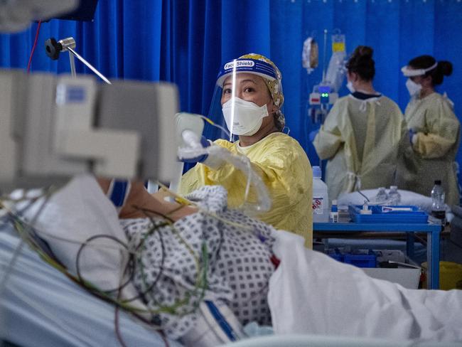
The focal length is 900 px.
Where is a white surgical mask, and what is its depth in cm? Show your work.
Pixel: (243, 116)
Opposite edges: (222, 111), (262, 120)
Apparent size = sqrt((262 - 222)**2 + (120 - 111)**2) = 41 px
True size ~ 15.3 cm
Depth = focal length * true size / apparent size = 900 * 15.3 / 41 = 335.9 cm
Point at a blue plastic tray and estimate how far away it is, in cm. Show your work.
Pixel: (388, 215)
Opposite edges: (350, 213), (428, 216)
Apparent size = sqrt((428 - 350)**2 + (216 - 213)**2) = 78 px
True size ~ 33.3 cm
Depth = focal length * true size / apparent size = 900 * 33.3 / 78 = 384.2 cm
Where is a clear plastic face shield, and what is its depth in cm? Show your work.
Pixel: (247, 96)
Opposite edges: (230, 140), (261, 56)
Apparent size = sqrt((261 - 230)**2 + (140 - 56)**2) = 90 px
True size ~ 33.8 cm
Depth = focal length * true size / apparent size = 900 * 33.8 / 90 = 338.0 cm
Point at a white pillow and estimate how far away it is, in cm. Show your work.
Pixel: (82, 225)
Opposite edges: (57, 191), (126, 296)
Apparent size = sqrt((126 - 57)**2 + (296 - 191)**2) = 126 px
True size ~ 33.7 cm
Depth = focal length * true size / apparent size = 900 * 33.7 / 126 = 240.7 cm
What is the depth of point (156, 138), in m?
1.937
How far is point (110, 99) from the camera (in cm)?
192.9
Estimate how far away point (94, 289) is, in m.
2.367
